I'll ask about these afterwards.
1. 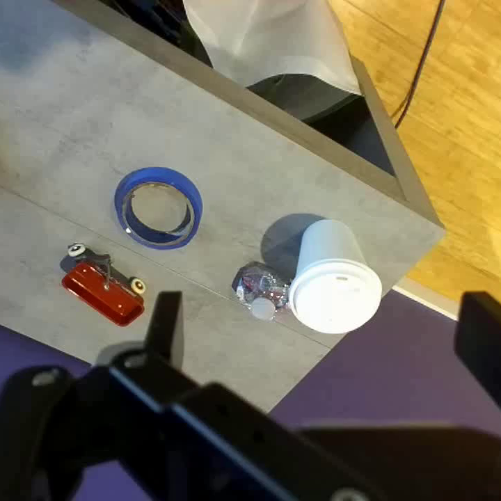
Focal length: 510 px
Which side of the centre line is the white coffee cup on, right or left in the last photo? Right
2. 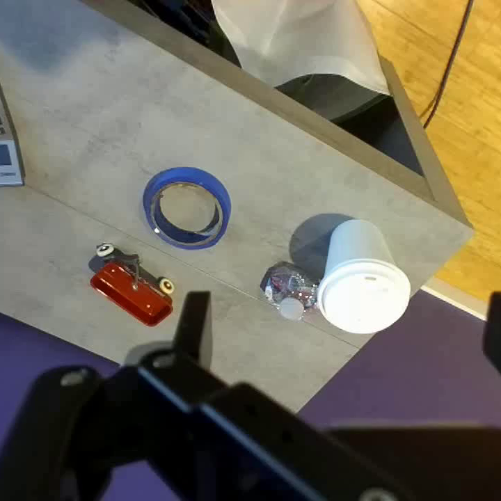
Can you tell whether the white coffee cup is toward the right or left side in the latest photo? Right
